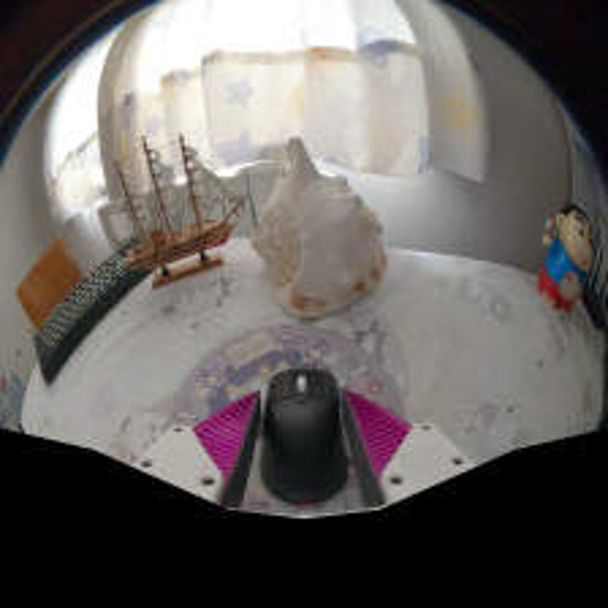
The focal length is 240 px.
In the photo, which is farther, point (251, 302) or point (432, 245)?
point (432, 245)

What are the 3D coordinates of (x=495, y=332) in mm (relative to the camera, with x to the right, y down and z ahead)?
(261, 40, 243)

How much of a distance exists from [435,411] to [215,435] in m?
0.197

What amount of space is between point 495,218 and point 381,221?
372 millimetres

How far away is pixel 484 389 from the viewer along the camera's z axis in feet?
0.626

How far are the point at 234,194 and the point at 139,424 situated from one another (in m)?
0.338

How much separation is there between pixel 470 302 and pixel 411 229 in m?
0.403

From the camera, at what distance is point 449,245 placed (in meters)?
0.609

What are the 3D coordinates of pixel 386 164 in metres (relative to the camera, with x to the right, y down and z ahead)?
(0.162, -0.273, 0.389)

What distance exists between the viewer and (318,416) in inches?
5.71

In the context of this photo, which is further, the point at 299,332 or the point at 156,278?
the point at 156,278

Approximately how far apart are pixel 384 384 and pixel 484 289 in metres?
0.256

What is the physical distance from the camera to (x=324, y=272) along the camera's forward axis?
10.25 inches

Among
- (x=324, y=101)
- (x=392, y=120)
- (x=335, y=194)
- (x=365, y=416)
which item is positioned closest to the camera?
(x=365, y=416)

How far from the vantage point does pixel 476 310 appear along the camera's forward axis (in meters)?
0.274

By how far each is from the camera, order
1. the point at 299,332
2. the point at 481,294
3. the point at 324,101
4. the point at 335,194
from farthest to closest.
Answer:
the point at 324,101
the point at 481,294
the point at 299,332
the point at 335,194

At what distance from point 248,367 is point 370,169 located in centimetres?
44.2

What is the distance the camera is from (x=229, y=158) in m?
0.473

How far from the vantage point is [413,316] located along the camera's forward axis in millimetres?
278

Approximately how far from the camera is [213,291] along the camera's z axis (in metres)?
0.326

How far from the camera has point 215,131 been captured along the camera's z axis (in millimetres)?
414

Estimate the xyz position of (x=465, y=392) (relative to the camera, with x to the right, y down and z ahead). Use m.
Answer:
(0.170, 0.094, 0.194)
